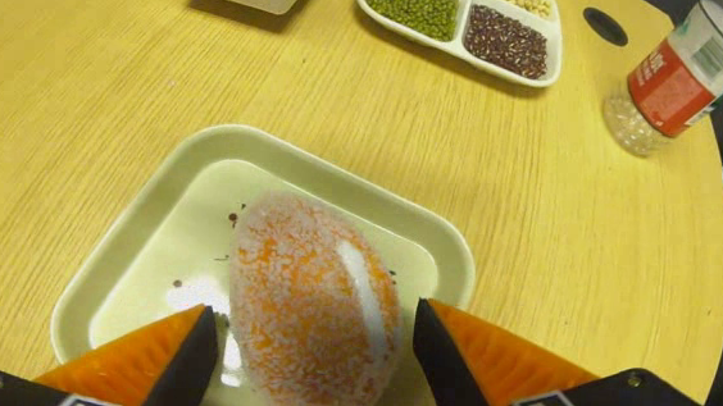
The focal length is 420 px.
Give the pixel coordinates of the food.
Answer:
(312, 305)

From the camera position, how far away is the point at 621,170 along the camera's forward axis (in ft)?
0.78

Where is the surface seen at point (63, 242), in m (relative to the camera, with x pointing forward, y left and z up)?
(0.150, 0.133, -0.026)

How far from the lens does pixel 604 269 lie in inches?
8.07

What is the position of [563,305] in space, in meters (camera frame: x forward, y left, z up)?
(0.191, -0.106, -0.064)

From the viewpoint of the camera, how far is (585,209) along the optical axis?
0.716 feet

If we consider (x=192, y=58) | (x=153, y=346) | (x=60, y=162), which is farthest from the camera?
(x=192, y=58)

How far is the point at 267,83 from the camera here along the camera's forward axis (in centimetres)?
20.6

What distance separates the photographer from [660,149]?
25.8 cm

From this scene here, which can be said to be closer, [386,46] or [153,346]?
[153,346]

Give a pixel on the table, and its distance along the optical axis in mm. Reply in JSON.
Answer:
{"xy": [5, 94], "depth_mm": 166}

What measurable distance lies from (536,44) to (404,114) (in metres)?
0.13

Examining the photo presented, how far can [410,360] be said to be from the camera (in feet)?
0.54

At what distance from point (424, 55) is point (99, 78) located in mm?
196

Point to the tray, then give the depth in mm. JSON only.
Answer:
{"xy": [158, 233], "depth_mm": 164}

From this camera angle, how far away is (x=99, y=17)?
19.9 centimetres

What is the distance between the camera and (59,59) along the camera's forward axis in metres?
0.18

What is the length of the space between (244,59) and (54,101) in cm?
11.5

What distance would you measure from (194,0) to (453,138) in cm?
19.1

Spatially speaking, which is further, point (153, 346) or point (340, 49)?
point (340, 49)
